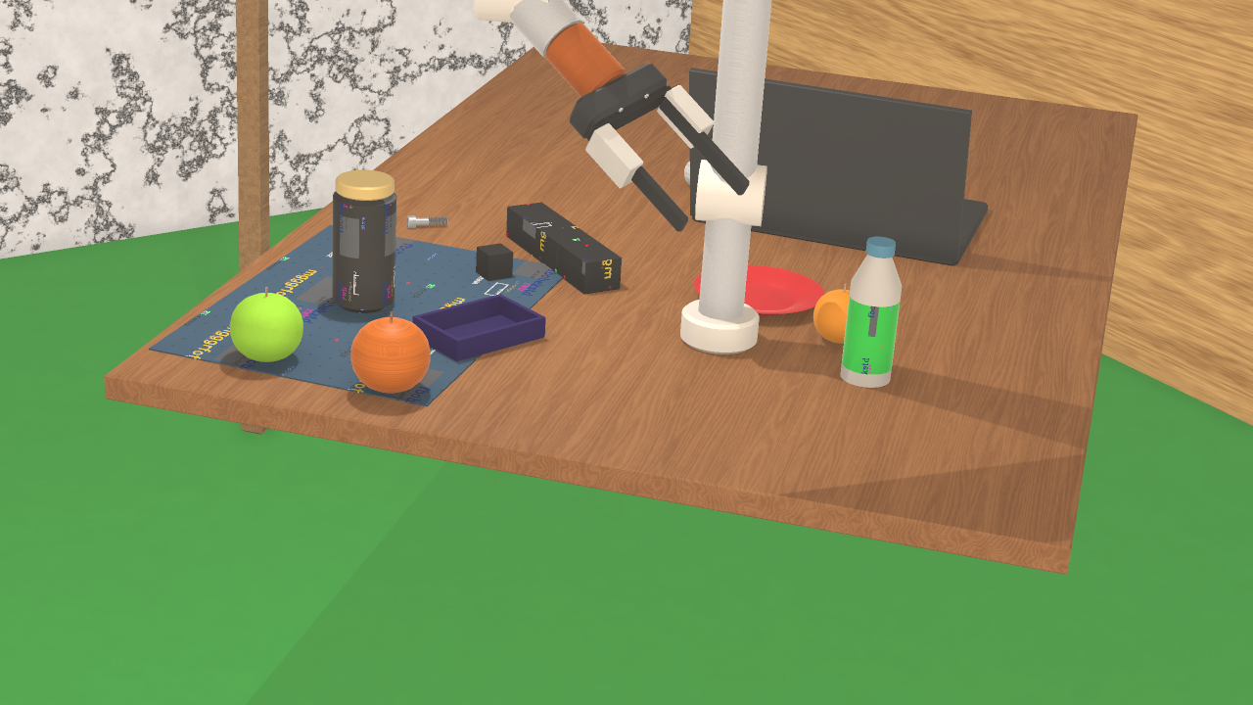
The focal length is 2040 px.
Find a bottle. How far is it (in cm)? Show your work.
Position in the image: (872, 317)
Endpoints: (863, 386), (882, 237)
Size in the image = sqrt((882 - 863)^2 + (386 - 237)^2) = 150 px
Physical size: about 16.2 cm
Distance from the camera = focal length * physical size / size in the image = 2040 * 16.2 / 150 = 220.3 cm
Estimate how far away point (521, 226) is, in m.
2.48
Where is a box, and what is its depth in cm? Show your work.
Position in the image: (564, 248)
Endpoints: (549, 267), (577, 227)
Size in the image = sqrt((577 - 549)^2 + (267 - 227)^2) = 49 px
Physical size: about 6.1 cm
Distance from the camera = focal length * physical size / size in the image = 2040 * 6.1 / 49 = 254.0 cm
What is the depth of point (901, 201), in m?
2.50
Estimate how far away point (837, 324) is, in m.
2.24
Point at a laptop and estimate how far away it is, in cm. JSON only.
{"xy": [858, 168], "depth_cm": 248.7}
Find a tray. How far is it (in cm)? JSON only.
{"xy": [480, 327], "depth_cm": 224.2}
